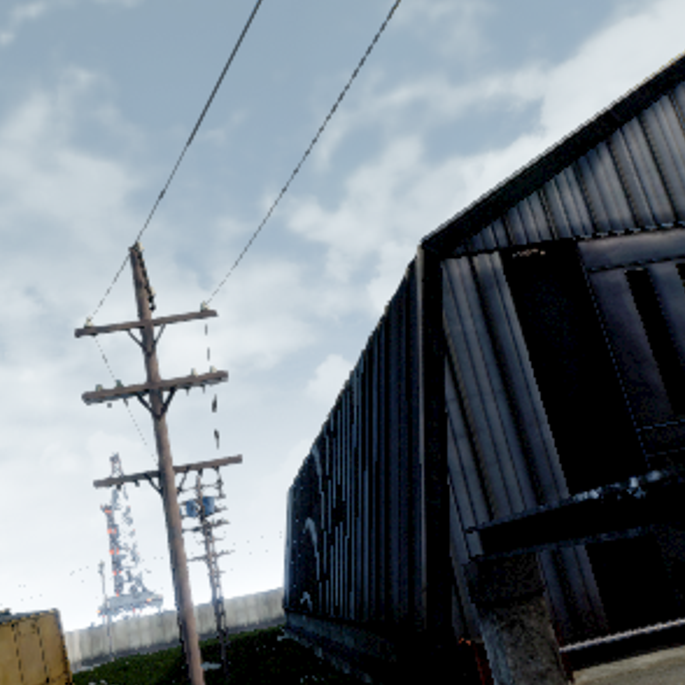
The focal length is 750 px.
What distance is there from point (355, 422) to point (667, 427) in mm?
12686

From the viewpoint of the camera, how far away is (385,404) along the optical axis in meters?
23.0

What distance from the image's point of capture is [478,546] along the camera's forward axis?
18.0 meters

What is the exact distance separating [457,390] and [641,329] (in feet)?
17.7

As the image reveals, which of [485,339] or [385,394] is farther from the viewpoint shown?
[385,394]

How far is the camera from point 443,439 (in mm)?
18588

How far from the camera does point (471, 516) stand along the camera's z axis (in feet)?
59.6

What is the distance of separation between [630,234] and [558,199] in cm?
220

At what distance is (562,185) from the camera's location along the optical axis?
71.1 feet

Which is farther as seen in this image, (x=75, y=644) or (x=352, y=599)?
(x=75, y=644)

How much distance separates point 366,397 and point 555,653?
907 inches

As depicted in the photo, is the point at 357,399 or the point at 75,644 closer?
the point at 357,399

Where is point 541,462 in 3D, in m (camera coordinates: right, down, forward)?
(4.95, 3.03, 18.87)

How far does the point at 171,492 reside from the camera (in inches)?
453

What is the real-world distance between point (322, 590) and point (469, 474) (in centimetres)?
2004

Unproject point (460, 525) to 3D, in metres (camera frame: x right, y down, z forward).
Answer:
(2.81, 4.43, 18.05)

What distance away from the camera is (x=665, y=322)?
2052 centimetres

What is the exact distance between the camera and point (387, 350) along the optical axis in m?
23.5

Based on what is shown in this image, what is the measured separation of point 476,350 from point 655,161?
8.37 m

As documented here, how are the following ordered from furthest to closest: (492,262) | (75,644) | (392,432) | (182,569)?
(75,644)
(392,432)
(492,262)
(182,569)

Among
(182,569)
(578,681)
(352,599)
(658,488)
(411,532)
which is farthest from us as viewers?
(352,599)

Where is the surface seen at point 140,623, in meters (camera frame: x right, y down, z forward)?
(-20.69, 28.79, 74.86)

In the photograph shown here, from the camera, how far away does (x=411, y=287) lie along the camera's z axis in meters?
20.9
